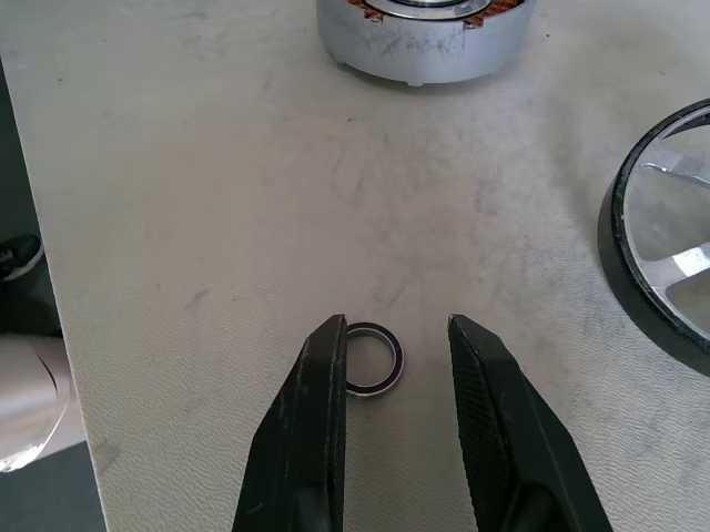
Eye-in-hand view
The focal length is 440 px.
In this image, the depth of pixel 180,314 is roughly 12 cm.
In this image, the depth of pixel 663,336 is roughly 10 cm.
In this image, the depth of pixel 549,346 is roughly 11 cm.
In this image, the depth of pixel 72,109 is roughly 17 cm.
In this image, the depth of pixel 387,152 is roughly 15 cm.
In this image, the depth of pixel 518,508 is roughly 6 cm.
